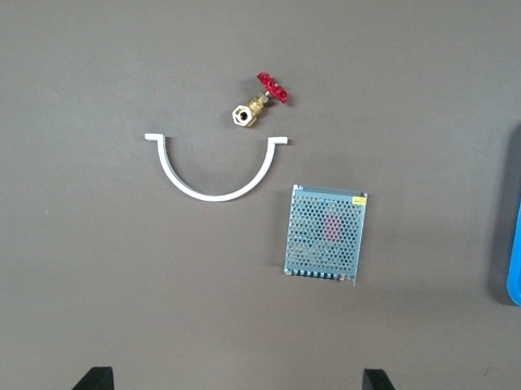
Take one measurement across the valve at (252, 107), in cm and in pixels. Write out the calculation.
Real span ~ 7.5 cm
Edges: (236, 124), (277, 83)
Apparent span = sqrt((277 - 236)**2 + (124 - 83)**2) = 58 px
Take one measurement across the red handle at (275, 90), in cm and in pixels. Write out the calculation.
Real span ~ 4.9 cm
Edges: (259, 74), (286, 101)
Apparent span = sqrt((286 - 259)**2 + (101 - 74)**2) = 38 px
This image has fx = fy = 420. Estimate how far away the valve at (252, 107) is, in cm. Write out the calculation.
Depth = focal length * real span / apparent span = 420 * 7.5 / 58 = 54.3 cm
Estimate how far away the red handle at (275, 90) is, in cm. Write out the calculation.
Depth = focal length * real span / apparent span = 420 * 4.9 / 38 = 54.2 cm
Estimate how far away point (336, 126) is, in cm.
59.0
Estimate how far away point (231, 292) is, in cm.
63.5
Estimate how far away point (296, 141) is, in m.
0.60
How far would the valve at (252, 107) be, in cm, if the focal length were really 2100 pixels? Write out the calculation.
Depth = focal length * real span / apparent span = 2100 * 7.5 / 58 = 271.6 cm
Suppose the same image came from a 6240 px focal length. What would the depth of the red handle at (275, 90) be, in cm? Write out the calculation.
Depth = focal length * real span / apparent span = 6240 * 4.9 / 38 = 804.6 cm
